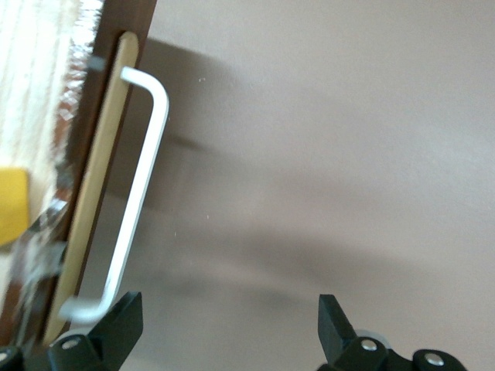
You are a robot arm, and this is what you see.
How big is the sideways gap from the hand to the yellow block seen at (11, 205), and which way? Use a full sentence.
Measured left/right from the fingertips, the yellow block seen at (11, 205) sits 152mm left.
How big is the sideways gap from the hand to the handle seen at (140, 193), and which way? Use a full sentence.
Measured left/right from the fingertips, the handle seen at (140, 193) sits 63mm left.
Compute the distance along the gripper's forward axis from the finger tips to the handle seen at (140, 193). Use a full sentence.
Along the tool axis, the handle seen at (140, 193) sits beyond the tool tip by 41mm.
Compute the distance along the gripper's forward axis from the finger tips to the yellow block seen at (11, 205). Use a full sentence.
Only counting the approach direction, the yellow block seen at (11, 205) is forward of the fingertip plane by 43mm.
For the handle seen at (140, 193), give the up-or-down offset from the gripper's boresight in the wrist image. Use a full sentence.
In the tool frame, the handle seen at (140, 193)'s up/down displacement from the approach line is 56mm up.
Give the vertical distance between the gripper's pointing direction and the yellow block seen at (11, 205) in the hand-mounted camera view. Use a full sentence.
The up/down move of the end effector in its own frame that lines it up with the yellow block seen at (11, 205) is 47mm up.
